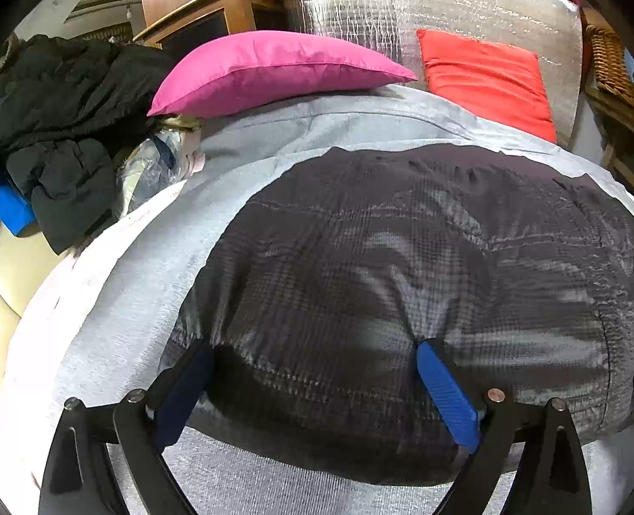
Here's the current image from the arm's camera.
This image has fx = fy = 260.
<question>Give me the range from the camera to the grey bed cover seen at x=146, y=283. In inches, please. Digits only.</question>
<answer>8.7</answer>
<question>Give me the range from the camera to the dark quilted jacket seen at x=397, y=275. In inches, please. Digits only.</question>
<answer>5.0</answer>
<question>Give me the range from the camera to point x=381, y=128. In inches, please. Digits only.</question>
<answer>14.7</answer>
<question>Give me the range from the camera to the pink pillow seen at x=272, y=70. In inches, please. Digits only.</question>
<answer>11.8</answer>
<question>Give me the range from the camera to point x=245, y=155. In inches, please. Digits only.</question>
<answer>16.2</answer>
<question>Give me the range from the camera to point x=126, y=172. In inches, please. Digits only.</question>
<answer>14.1</answer>
